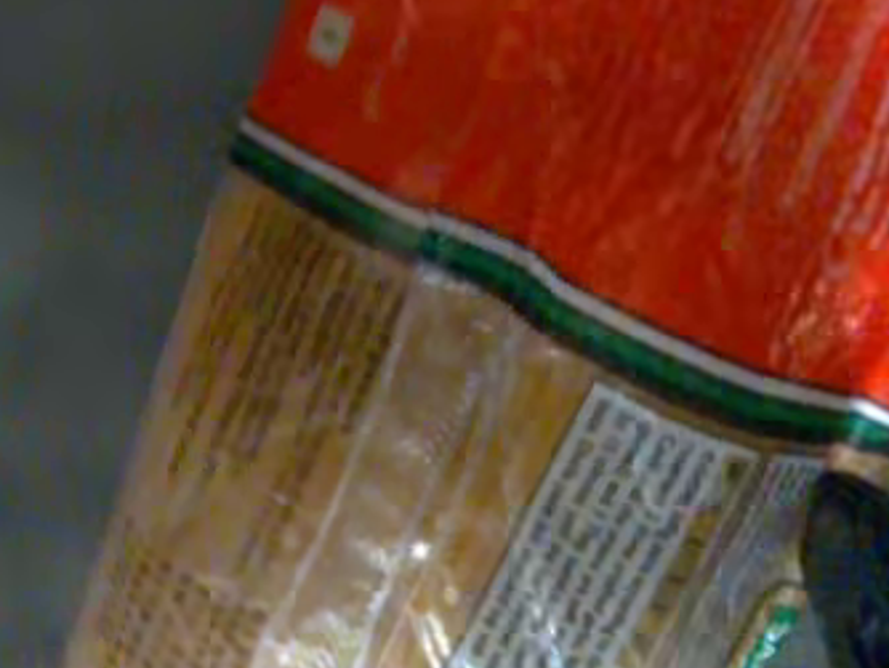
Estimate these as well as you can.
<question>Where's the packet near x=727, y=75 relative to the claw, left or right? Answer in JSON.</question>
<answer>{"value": "right"}</answer>
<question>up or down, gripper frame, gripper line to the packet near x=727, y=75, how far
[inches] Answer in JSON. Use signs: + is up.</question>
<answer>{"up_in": 1.8}</answer>
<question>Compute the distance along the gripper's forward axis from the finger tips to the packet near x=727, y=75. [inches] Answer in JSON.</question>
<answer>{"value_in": 0.8}</answer>
